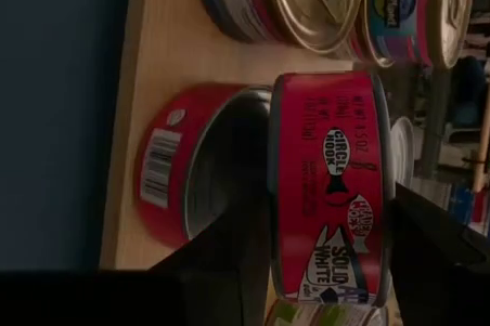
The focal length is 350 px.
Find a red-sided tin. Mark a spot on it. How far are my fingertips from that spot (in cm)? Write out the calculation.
Where the fingertips would meet: pixel (320, 193), depth: about 10.9 cm
Red-sided tin: pixel (331, 178), depth: about 8.8 cm
Forward = object depth - fingertip depth = 8.8 - 10.9 = -2.1 cm
Right of the fingertips: about 0.1 cm
Down from the fingertips: about -0.7 cm
Total distance = sqrt(forward^2 + right^2 + down^2) = sqrt((-2.1)^2 + 0.1^2 + (-0.7)^2) = 2.2 cm
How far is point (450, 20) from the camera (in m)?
0.212
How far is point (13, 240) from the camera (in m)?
0.147
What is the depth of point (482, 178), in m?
2.134
